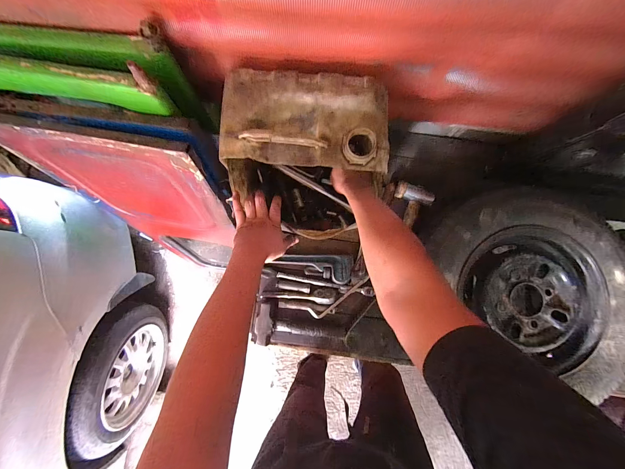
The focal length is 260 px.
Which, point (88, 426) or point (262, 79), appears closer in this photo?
point (262, 79)

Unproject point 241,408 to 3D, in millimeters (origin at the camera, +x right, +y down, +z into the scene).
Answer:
(-336, 822, 1246)

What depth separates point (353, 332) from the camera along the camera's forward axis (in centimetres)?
69.3

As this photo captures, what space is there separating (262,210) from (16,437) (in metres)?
0.906

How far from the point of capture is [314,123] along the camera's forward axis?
0.449 metres

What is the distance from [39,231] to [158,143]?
2.174 feet

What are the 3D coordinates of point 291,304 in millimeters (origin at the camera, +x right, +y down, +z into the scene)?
(-56, 181, 682)

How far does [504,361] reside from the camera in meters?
0.219

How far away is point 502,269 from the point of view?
23.31 inches

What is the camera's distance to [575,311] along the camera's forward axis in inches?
23.15

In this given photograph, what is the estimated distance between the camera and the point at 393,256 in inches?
13.41

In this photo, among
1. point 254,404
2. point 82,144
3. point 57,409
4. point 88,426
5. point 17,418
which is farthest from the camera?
point 254,404

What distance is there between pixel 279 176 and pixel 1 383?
864 mm

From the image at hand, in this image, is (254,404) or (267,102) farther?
(254,404)

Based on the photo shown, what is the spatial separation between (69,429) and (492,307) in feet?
4.154

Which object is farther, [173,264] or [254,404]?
[173,264]

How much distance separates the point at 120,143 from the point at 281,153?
0.242 m

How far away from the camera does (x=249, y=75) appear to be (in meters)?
0.424

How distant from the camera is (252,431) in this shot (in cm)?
122.9

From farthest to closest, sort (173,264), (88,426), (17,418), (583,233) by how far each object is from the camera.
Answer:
(173,264) → (88,426) → (17,418) → (583,233)

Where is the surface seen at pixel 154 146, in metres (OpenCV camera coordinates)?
(-0.234, -0.130, 0.390)

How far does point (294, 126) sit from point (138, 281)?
1085 mm

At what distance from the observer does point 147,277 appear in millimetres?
1217
